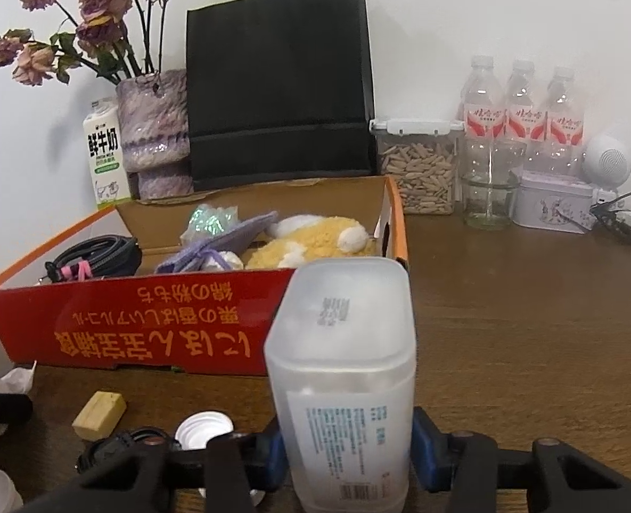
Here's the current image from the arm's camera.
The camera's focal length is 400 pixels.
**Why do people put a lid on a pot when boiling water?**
A lid keeps the heat in, so the water boils faster.

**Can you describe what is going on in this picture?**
A gripper at the bottom of the view is around an upside-down frosted plastic container above a brown wooden table. Behind it is an open box with a cable and soft toys inside. Flowers, a black paper panel or bag, and several bottles stand along the white wall.

**Depth-wise, how much farther is the yellow plush toy @ <308, 244> than the frosted plastic container @ <345, 343> (millimeters)? Digits only.**
186

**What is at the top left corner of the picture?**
It is a bunch of pinkish, dried-looking flowers in a vase.

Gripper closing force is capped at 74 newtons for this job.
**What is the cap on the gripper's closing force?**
The closing force is capped at 74 newtons.

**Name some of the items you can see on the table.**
Open box, frosted container, milk carton, plastic bottles, flowers, black cables

